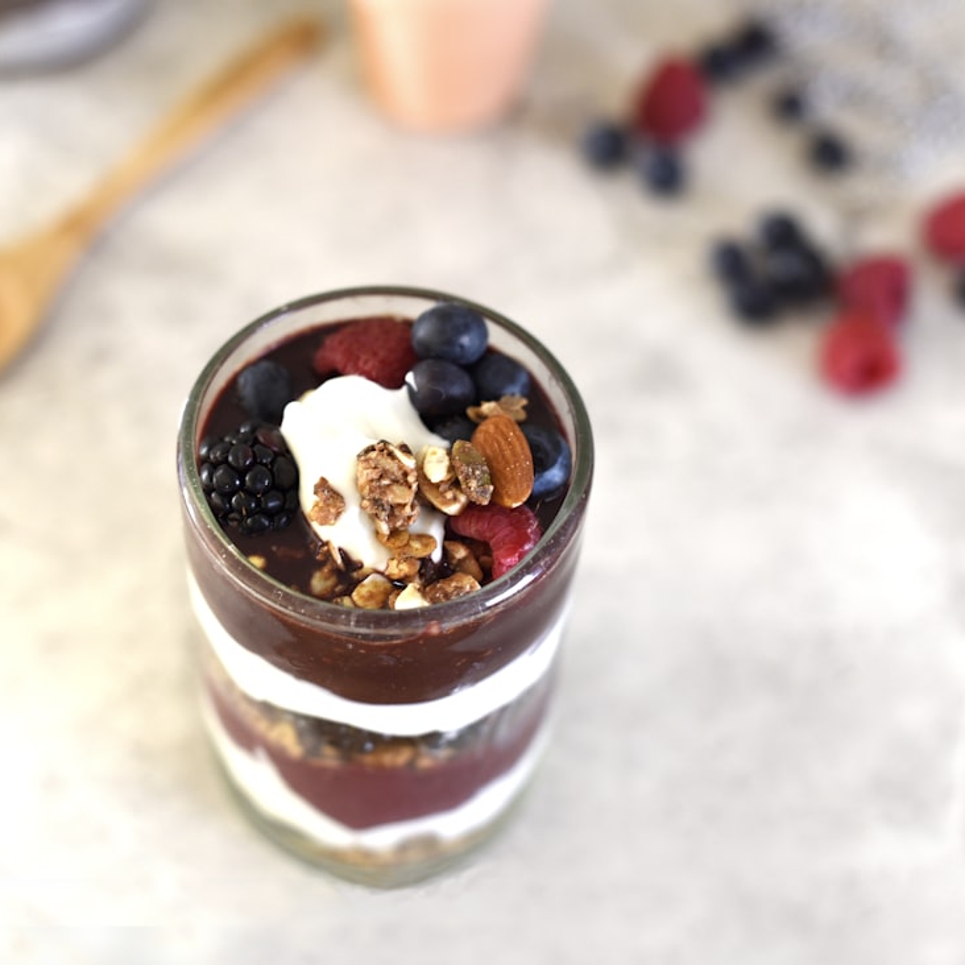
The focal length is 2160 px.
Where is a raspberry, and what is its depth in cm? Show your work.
Pixel: (368, 351)
Edges: (313, 356), (411, 350)
Apparent span = sqrt((411 - 313)^2 + (356 - 350)^2) = 98 px
Physical span: about 2.1 cm
Depth = focal length * physical span / apparent span = 2160 * 2.1 / 98 = 46.3 cm
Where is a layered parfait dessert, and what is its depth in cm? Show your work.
Pixel: (380, 568)
Edges: (375, 879), (390, 289)
Apparent span = sqrt((390 - 375)^2 + (879 - 289)^2) = 590 px
Physical span: about 12.0 cm
Depth = focal length * physical span / apparent span = 2160 * 12.0 / 590 = 43.9 cm
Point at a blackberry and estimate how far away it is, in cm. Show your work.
Pixel: (249, 479)
Edges: (230, 433), (270, 530)
Apparent span = sqrt((270 - 230)^2 + (530 - 433)^2) = 105 px
Physical span: about 2.1 cm
Depth = focal length * physical span / apparent span = 2160 * 2.1 / 105 = 43.2 cm
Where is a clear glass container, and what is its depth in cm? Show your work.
Pixel: (384, 678)
Edges: (373, 288), (384, 883)
Apparent span = sqrt((384 - 373)^2 + (883 - 288)^2) = 595 px
Physical span: about 12.4 cm
Depth = focal length * physical span / apparent span = 2160 * 12.4 / 595 = 45.0 cm
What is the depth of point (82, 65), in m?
0.659
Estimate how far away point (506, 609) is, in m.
0.421
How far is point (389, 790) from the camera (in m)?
0.461
